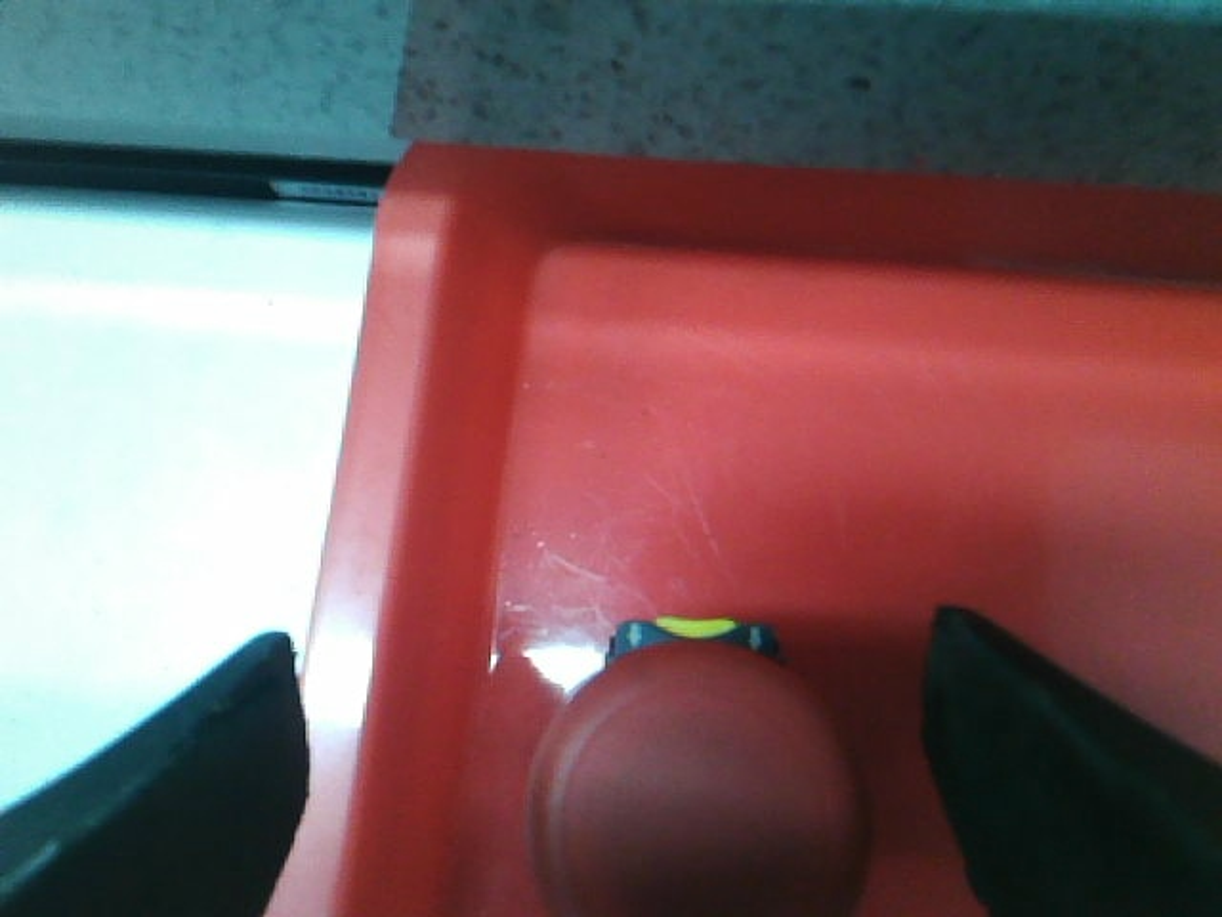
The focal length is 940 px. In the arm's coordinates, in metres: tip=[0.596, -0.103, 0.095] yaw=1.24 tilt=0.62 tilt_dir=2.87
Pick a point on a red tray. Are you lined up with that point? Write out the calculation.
Red tray: pixel (825, 405)
Spot straight below the gripper: (628, 694)
Error right in the image ~ 0.037 m
Error up in the image ~ 0.054 m
Image right, in the arm's axes = (cos(yaw), sin(yaw)) = (cos(1.24), sin(1.24)) = (0.325, 0.946)
Image up, in the arm's axes = (-sin(yaw), cos(yaw)) = (-0.946, 0.325)
Move = error right * image right + error up * image up = 0.037 * (0.325, 0.946) + 0.054 * (-0.946, 0.325) = (-0.039, 0.053) m
Goal = tip + move = (0.596, -0.103) + (-0.039, 0.053) = (0.557, -0.050) m
Distance to move = sqrt((-0.039)**2 + 0.053**2) = 0.066 m
Lined up (within 0.02 m)? 0.066 >= 0.02, so no
